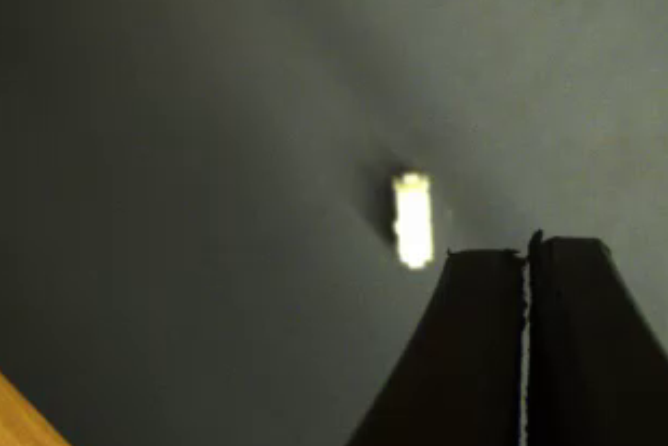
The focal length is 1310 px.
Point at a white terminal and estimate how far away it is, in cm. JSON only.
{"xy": [413, 230], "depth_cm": 36.5}
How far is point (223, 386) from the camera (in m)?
0.37
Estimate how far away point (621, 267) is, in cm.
38.8
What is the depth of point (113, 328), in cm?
36.6
